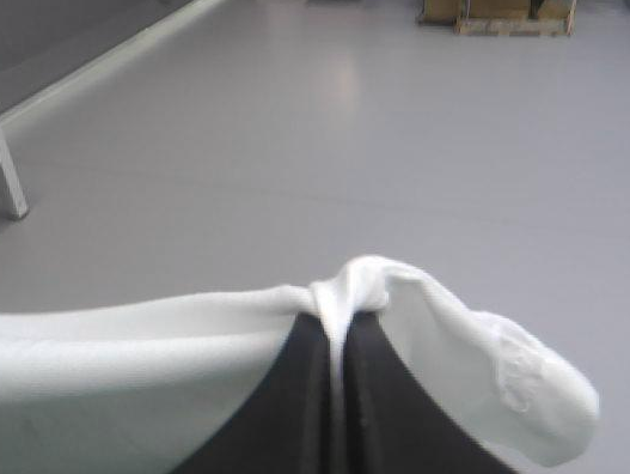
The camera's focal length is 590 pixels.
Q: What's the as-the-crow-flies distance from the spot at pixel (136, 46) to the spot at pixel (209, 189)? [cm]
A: about 208 cm
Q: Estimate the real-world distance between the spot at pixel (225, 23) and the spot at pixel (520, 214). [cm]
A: about 312 cm
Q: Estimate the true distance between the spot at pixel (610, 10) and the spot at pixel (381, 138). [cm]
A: about 296 cm
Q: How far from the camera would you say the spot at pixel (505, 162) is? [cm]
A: about 255 cm
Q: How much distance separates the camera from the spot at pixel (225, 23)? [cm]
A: about 447 cm
